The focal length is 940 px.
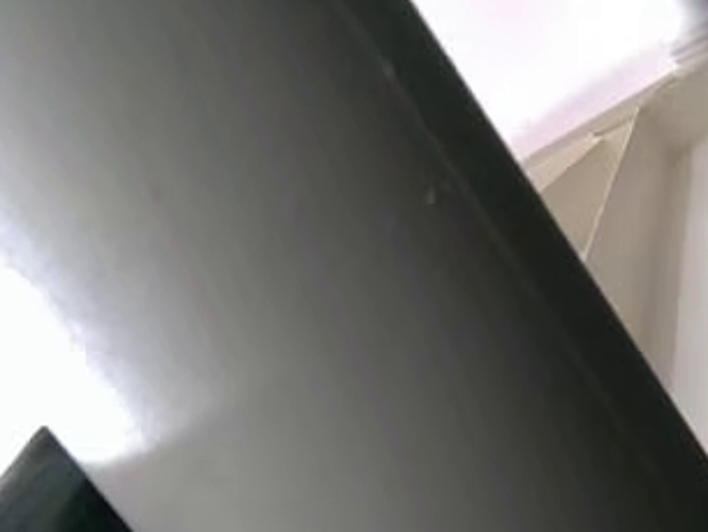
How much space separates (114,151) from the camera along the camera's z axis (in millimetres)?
58

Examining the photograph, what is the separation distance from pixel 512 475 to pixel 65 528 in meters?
0.03

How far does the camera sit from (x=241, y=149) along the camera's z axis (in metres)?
0.06

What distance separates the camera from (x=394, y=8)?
2.50 inches

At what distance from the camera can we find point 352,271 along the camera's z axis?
57 millimetres

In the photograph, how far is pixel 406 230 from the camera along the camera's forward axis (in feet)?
0.19

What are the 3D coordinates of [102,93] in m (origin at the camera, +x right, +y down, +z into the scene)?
(-0.015, -0.010, 0.058)

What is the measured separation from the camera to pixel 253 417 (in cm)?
5.8

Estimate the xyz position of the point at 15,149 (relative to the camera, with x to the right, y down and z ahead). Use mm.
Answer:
(-21, -7, 59)

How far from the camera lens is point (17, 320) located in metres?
0.06

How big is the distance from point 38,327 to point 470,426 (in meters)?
0.03

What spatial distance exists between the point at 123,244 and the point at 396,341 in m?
0.02

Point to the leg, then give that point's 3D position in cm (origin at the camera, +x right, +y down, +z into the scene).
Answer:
(295,269), at (-0.4, 0.0, 5.7)

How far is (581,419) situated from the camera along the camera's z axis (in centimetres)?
5.8
